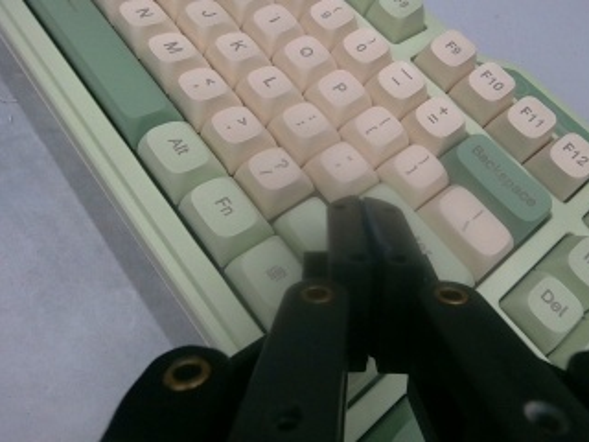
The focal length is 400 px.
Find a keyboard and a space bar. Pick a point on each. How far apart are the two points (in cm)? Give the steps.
Keyboard: pixel (247, 109), depth ≈ 12.5 cm
Space bar: pixel (127, 94), depth ≈ 12.0 cm
Offset in the image plane ≈ 3.5 cm
Depth offset = 12.5 − 12.0 = 0.5 cm
Straight-line distance = √(offset in the image plane² + depth offset²) = √(3.5² + 0.5²) = 3.5 cm
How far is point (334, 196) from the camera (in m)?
0.118
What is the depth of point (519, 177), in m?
0.126
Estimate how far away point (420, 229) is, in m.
0.115
